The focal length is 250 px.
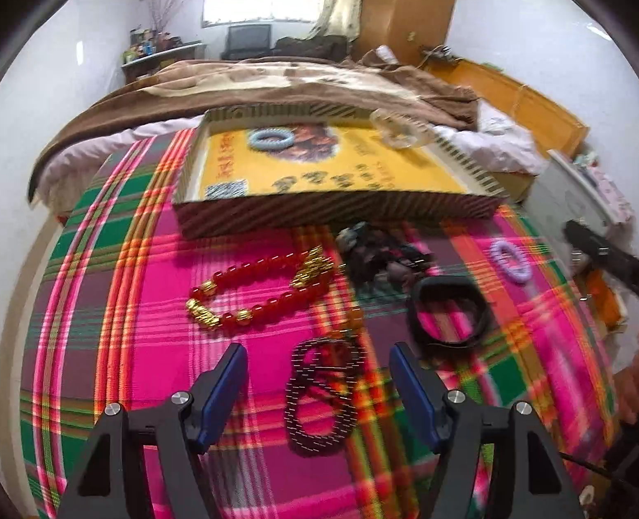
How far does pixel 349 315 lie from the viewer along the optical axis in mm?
148

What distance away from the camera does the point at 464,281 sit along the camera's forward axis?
154 mm

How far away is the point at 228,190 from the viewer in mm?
210

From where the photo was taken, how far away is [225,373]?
8.6cm

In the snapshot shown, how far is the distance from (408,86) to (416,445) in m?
1.65

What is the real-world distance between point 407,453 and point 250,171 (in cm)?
25.8

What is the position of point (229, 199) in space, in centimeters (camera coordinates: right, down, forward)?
(-5.8, -3.9, 15.2)

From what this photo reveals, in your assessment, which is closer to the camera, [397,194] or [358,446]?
[358,446]

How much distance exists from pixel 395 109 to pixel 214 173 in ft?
2.39

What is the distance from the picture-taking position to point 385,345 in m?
0.14

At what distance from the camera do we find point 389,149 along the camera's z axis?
0.31 m

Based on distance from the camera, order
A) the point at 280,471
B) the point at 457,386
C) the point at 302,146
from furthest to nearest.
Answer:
the point at 302,146 > the point at 457,386 > the point at 280,471

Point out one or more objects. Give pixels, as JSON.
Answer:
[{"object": "black band", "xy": [448, 315]}]

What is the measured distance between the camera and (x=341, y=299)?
155 millimetres

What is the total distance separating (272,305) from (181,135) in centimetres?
32.1

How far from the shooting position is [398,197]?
0.620 ft

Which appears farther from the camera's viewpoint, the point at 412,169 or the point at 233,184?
the point at 412,169

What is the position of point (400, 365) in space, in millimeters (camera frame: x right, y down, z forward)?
(34, 44, 96)
